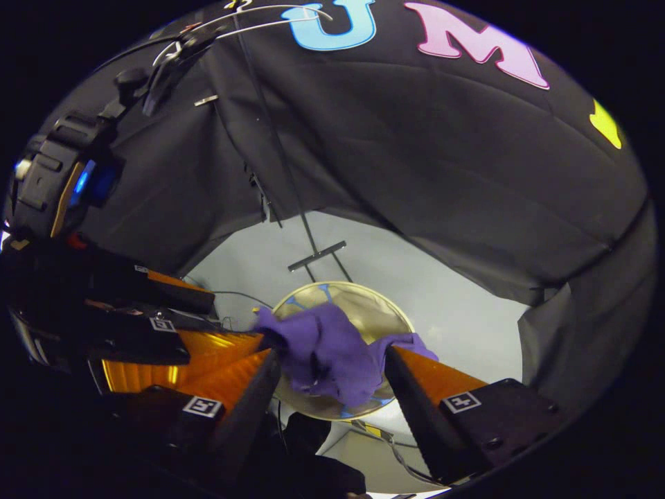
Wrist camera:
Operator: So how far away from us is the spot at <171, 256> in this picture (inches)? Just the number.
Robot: 39.8
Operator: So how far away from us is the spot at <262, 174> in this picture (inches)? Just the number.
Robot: 41.1
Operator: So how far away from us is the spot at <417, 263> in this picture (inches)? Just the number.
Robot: 33.7
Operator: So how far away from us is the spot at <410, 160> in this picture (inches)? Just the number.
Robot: 23.8
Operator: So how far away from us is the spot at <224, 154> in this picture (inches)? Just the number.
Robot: 34.8
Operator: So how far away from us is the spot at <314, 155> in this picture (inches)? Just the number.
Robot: 32.4
